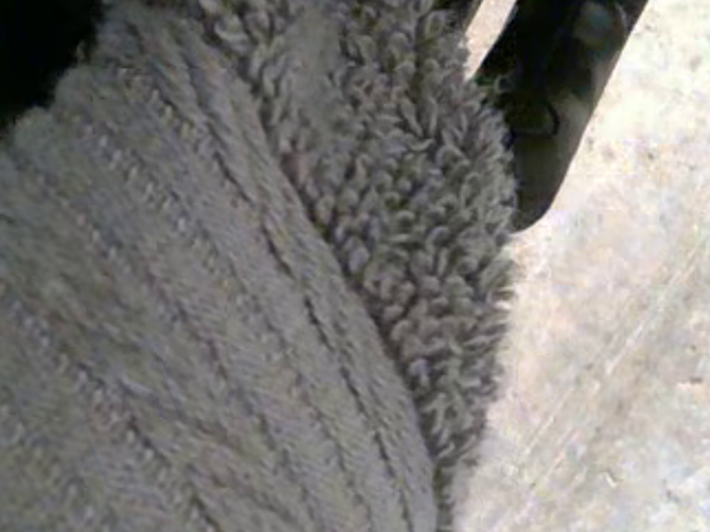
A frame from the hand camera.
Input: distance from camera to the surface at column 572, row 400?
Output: Roughly 28.4 inches from the viewpoint.
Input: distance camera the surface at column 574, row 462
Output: The surface at column 574, row 462 sits about 27.8 inches away.
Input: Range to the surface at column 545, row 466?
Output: 28.2 inches or so.
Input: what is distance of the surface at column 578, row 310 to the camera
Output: The camera is 29.0 inches from the surface at column 578, row 310.
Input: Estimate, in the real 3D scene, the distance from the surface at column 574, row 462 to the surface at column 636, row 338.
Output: Looks like 4.2 inches.
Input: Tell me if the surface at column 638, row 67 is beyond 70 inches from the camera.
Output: No
